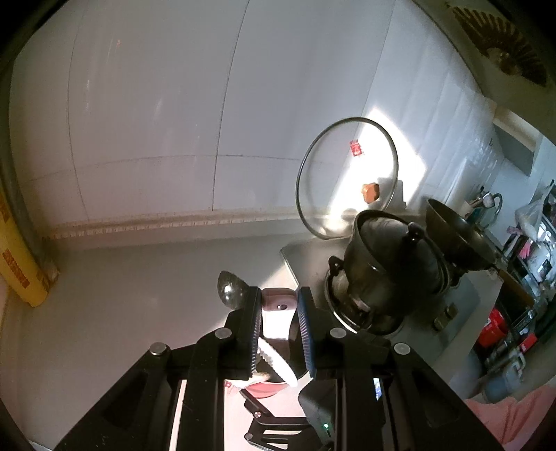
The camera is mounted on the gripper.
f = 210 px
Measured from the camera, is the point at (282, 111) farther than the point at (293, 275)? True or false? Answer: false
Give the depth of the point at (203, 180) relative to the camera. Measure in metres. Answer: 0.393
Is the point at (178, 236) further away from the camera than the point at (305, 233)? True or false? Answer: false
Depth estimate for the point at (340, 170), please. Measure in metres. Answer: 0.491
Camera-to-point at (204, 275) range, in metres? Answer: 0.395
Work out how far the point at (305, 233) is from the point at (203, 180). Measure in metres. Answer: 0.298
